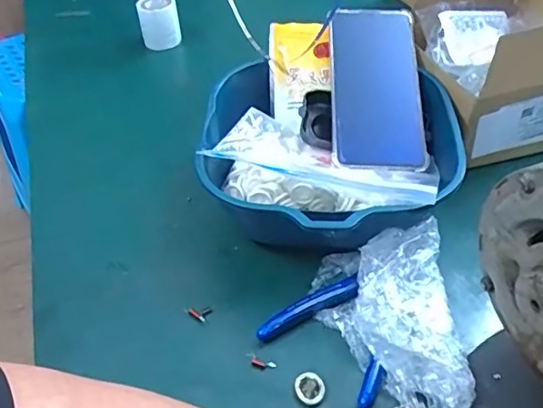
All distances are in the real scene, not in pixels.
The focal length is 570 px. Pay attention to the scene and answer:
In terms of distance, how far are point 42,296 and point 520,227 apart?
0.709m

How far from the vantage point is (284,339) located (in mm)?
410

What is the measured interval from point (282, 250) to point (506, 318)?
0.178 m

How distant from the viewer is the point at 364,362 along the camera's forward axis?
1.273ft

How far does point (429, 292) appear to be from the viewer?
1.324 ft

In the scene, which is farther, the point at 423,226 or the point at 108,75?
the point at 108,75

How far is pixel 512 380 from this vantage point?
35.7 cm

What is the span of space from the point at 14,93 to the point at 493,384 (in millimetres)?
1166

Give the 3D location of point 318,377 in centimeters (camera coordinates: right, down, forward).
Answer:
(3.1, 11.3, 37.7)

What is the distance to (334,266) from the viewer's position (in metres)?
0.439

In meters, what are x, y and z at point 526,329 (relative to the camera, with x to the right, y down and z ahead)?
(0.140, 0.069, 0.323)

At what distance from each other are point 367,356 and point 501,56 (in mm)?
248

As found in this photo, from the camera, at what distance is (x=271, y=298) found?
0.431m

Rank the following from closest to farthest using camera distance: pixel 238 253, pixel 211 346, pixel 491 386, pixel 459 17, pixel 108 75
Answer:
pixel 491 386 < pixel 211 346 < pixel 238 253 < pixel 459 17 < pixel 108 75

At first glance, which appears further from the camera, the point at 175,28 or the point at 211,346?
the point at 175,28

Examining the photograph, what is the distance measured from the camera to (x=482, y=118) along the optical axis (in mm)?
474

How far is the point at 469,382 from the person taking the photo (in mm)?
348

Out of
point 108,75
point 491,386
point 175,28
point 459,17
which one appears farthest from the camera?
point 108,75

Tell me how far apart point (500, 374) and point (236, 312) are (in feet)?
0.597

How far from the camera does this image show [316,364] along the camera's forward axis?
389mm

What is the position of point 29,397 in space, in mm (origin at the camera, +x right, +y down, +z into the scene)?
(-106, 85, 246)

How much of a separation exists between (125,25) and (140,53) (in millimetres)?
127
